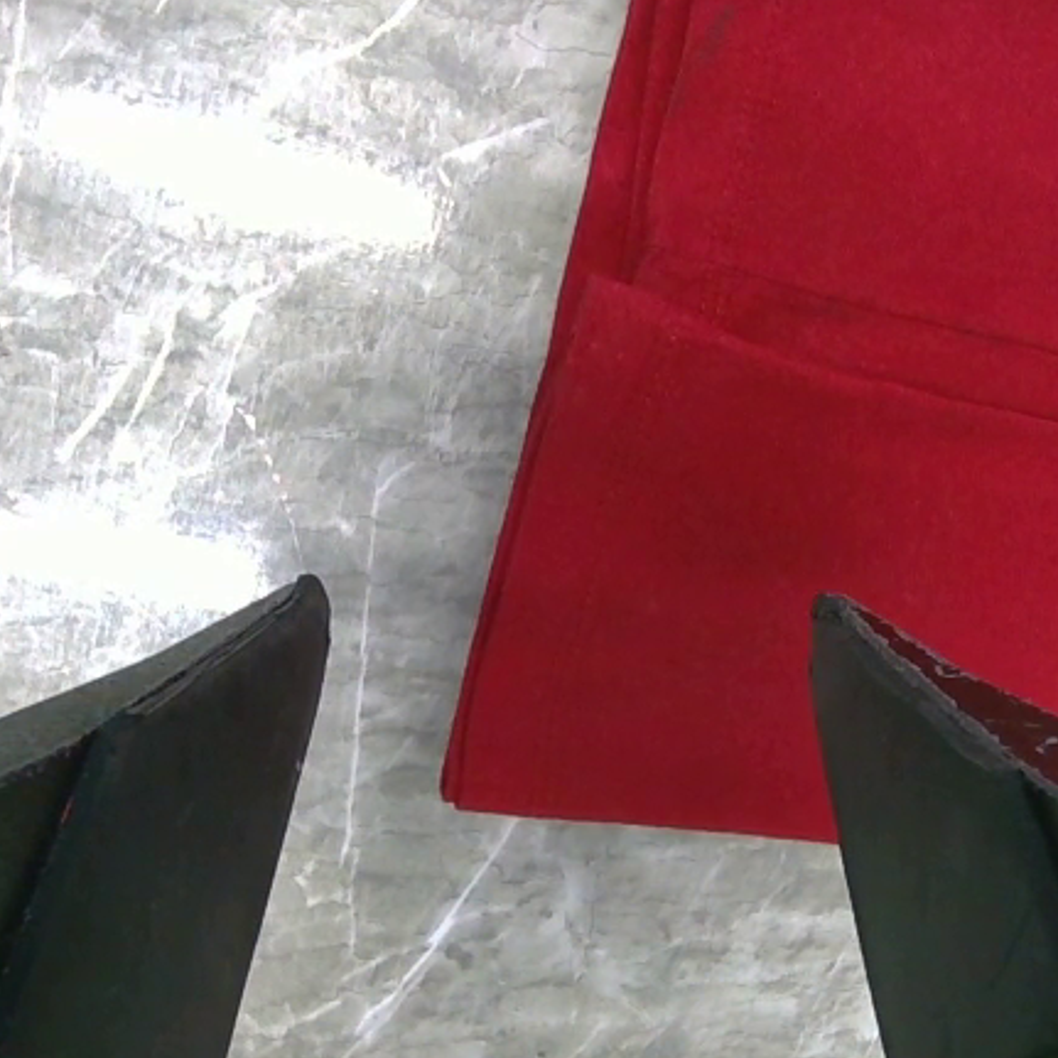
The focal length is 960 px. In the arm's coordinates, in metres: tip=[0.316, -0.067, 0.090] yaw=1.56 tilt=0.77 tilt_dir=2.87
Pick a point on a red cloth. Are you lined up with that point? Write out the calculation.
Red cloth: pixel (975, 308)
Spot straight below the gripper: (499, 526)
Error right in the image ≈ 0.118 m
Error up in the image ≈ 0.053 m
Image right, in the arm's axes = (cos(yaw), sin(yaw)) = (cos(1.56), sin(1.56)) = (0.011, 1.000)
Image up, in the arm's axes = (-sin(yaw), cos(yaw)) = (-1.000, 0.011)
Move = error right × image right + error up × image up = 0.118 × (0.011, 1.000) + 0.053 × (-1.000, 0.011) = (-0.052, 0.119) m
Target = tip + move = (0.316, -0.067) + (-0.052, 0.119) = (0.264, 0.052) m
Distance to move = √((-0.052)² + 0.119²) = 0.130 m
Lined up (within 0.02 m)? 0.130 ≥ 0.02, so no
